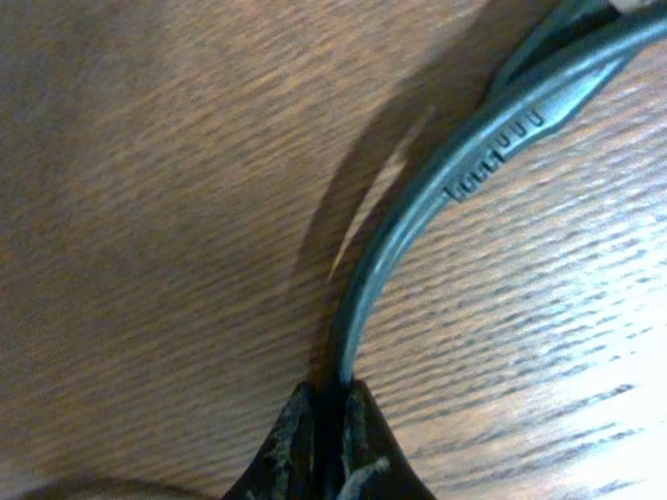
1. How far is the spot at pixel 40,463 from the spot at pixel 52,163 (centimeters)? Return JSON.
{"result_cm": 7.4}
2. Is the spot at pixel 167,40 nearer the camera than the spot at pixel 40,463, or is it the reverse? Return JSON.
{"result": "spot at pixel 167,40"}
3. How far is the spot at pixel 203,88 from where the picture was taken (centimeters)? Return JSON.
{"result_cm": 9.2}
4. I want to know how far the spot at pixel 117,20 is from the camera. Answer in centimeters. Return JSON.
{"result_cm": 9.2}
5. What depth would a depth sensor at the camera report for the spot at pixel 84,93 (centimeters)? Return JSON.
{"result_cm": 9.5}
